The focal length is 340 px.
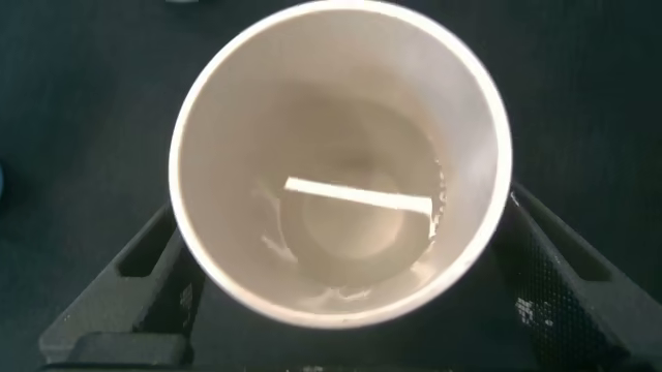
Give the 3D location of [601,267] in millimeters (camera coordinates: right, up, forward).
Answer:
(65, -18, 79)

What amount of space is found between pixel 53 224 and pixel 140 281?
16.8cm

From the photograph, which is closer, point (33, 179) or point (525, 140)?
point (525, 140)

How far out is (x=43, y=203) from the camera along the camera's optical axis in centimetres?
20.0

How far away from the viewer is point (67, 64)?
8.69 inches

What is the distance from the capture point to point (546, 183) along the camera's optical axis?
0.546ft

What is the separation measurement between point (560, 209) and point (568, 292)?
106 mm

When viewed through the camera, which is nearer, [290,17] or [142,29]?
[290,17]

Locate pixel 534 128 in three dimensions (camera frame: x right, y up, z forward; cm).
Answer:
(10.7, 3.2, 17.4)

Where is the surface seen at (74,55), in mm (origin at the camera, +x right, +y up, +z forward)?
(-169, 90, 222)

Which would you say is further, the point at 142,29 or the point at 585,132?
the point at 142,29

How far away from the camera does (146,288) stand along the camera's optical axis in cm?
7.5

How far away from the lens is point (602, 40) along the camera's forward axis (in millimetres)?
180

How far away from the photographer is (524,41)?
186 millimetres

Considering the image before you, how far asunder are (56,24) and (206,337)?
0.772ft

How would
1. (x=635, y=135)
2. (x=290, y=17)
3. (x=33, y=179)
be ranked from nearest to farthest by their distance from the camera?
(x=290, y=17), (x=635, y=135), (x=33, y=179)

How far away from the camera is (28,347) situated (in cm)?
18.1

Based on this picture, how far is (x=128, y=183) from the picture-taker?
7.70 inches

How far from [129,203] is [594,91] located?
262 millimetres

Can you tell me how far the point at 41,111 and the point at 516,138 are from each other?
28.8 centimetres

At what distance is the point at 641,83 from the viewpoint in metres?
0.172

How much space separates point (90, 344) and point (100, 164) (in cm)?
17.1

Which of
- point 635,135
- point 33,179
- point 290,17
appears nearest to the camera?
point 290,17
